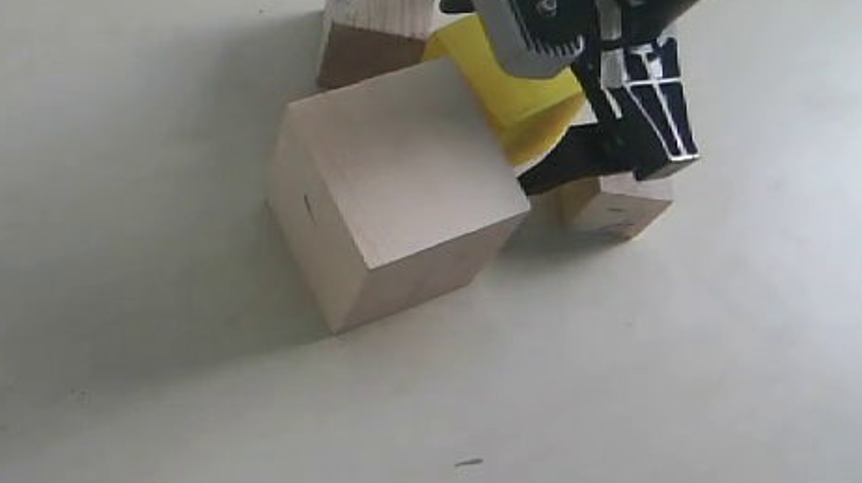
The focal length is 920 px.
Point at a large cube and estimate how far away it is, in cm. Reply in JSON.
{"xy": [394, 189], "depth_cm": 37.4}
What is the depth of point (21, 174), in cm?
43.6
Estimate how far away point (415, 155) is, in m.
0.381
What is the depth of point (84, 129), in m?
0.450
